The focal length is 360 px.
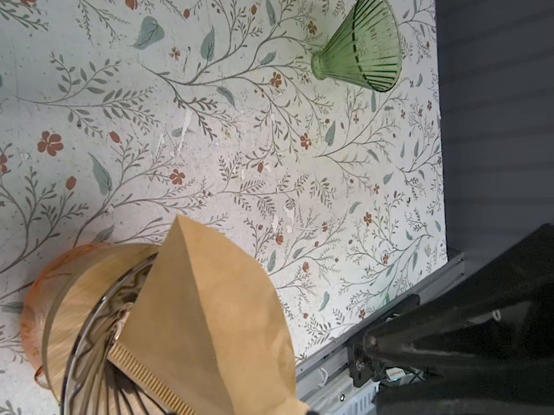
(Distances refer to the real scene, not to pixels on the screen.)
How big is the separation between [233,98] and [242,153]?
0.052 metres

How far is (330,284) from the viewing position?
48.0cm

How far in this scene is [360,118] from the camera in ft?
1.718

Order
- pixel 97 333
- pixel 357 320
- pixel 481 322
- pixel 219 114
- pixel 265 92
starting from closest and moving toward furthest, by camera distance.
pixel 97 333, pixel 481 322, pixel 219 114, pixel 265 92, pixel 357 320

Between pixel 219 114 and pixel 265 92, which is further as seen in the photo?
pixel 265 92

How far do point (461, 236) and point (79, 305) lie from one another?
0.783 metres

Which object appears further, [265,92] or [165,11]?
[265,92]

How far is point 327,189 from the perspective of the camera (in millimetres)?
473

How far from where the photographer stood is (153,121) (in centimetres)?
30.4

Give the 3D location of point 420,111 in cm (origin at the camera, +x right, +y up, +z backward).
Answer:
(23.5, 14.8, -64.2)

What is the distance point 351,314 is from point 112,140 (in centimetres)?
38.2

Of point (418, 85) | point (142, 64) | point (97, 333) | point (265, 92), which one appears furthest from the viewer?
point (418, 85)

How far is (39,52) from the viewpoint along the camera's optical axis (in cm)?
24.3

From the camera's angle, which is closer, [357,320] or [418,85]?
[357,320]

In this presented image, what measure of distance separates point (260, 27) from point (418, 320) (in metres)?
0.337

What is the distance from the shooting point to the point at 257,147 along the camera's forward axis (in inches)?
15.32

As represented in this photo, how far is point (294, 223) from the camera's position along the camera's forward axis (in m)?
0.432

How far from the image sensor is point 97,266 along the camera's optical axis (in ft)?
0.585

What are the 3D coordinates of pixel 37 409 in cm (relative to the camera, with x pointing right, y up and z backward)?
(-17.6, -13.8, -23.8)

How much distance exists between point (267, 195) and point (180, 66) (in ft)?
0.498

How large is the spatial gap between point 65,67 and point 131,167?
0.270 feet

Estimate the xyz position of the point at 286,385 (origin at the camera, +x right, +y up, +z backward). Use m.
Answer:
(0.003, -0.066, -0.139)

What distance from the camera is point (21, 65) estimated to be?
23.6 centimetres
